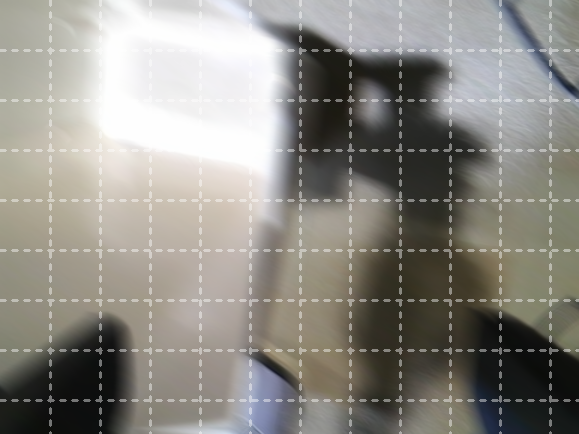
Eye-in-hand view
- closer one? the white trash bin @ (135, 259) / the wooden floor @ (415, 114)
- The white trash bin.
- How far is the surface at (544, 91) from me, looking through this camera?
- 62.7 cm.
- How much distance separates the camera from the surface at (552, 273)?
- 66.7 cm.
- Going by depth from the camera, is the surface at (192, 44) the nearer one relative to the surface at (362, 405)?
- Yes.
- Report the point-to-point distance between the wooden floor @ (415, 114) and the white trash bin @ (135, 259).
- 40.4 cm.
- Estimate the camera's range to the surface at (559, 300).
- 67.4 cm.
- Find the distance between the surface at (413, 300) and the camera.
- 70.8 cm.
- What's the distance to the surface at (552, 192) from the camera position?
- 64.8 cm.
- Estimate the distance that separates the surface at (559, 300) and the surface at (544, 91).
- 25.2 cm.
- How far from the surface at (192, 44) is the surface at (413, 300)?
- 41.3 cm.
